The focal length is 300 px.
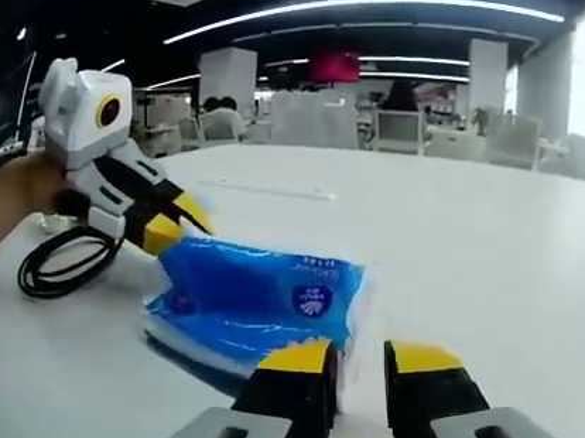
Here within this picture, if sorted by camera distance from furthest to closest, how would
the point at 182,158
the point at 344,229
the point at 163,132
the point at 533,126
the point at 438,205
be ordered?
1. the point at 163,132
2. the point at 533,126
3. the point at 182,158
4. the point at 438,205
5. the point at 344,229

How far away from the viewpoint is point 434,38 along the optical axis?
4.310 m

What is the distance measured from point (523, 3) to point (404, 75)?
2569mm

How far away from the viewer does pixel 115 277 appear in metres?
0.255

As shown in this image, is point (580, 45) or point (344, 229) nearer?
point (344, 229)

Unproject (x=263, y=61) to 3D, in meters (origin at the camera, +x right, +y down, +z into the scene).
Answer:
(-0.657, -2.892, 5.060)

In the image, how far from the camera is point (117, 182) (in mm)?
221

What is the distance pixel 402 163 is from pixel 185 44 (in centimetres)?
537.1

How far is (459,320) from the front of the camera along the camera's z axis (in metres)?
0.181

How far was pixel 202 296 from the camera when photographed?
0.168 meters

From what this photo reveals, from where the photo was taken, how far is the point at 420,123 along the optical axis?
245.7 cm

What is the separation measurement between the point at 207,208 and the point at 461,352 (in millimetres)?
386

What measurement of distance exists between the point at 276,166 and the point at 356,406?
26.41 inches

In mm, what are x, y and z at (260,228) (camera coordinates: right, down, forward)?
(-39, 11, 366)

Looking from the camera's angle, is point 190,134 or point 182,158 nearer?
point 182,158

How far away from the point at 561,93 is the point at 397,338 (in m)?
5.007

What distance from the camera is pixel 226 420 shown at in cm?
6.3

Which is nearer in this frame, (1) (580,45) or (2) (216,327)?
(2) (216,327)

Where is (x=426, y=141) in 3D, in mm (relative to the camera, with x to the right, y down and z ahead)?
(1293, -765, 2683)

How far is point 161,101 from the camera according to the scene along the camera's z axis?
4683mm

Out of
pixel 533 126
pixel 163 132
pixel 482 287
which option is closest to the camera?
pixel 482 287

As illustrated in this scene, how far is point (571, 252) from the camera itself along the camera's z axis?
0.241m

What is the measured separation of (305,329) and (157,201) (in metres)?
0.161
